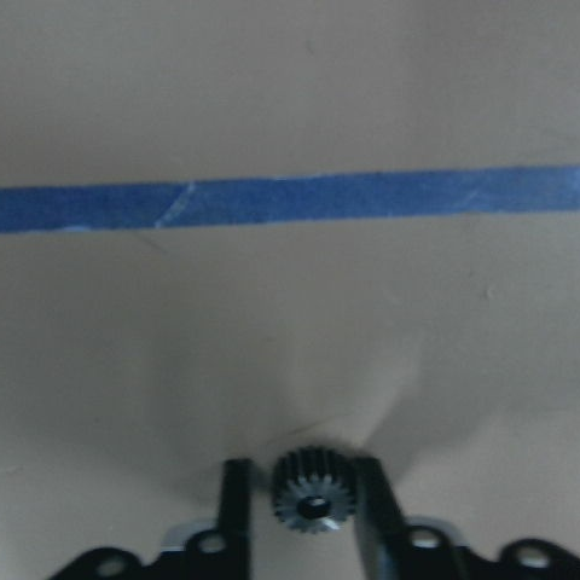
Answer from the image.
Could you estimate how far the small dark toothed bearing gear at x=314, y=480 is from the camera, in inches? 5.7 in
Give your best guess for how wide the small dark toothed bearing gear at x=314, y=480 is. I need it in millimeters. 22 mm
